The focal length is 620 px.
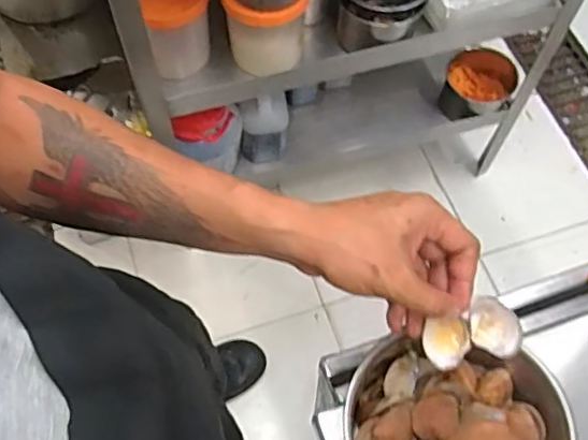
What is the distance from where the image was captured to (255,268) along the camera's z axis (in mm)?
1502

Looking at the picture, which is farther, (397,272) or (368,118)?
(368,118)

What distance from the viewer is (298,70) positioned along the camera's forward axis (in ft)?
3.55

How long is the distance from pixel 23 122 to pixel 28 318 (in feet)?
0.55

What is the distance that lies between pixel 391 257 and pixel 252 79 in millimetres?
739

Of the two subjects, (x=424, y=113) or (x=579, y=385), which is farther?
(x=424, y=113)

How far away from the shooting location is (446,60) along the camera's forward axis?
1.50 meters

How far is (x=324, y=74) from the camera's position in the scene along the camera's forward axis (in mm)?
1119

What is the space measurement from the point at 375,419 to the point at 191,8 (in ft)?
2.47

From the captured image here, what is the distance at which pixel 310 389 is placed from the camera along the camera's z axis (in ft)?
4.65

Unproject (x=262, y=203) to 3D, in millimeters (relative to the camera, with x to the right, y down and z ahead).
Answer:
(-20, -11, 397)

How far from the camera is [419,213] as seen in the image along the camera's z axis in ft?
1.35

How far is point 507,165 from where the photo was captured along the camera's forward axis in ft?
5.75

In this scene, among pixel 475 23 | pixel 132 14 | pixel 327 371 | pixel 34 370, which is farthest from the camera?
pixel 475 23

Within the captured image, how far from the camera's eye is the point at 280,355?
1456mm

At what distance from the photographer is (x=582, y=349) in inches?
23.11

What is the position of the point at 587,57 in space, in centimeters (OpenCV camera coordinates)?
(92.6, -51.4, 199.9)

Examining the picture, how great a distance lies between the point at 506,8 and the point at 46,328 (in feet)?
3.55

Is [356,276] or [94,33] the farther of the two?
[94,33]

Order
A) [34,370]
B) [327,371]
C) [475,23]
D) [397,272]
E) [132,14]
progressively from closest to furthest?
[34,370] → [397,272] → [327,371] → [132,14] → [475,23]

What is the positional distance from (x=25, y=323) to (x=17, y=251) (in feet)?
0.11

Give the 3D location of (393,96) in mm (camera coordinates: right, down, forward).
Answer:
(239, -298, 1500)

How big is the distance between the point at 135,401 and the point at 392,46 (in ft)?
3.10
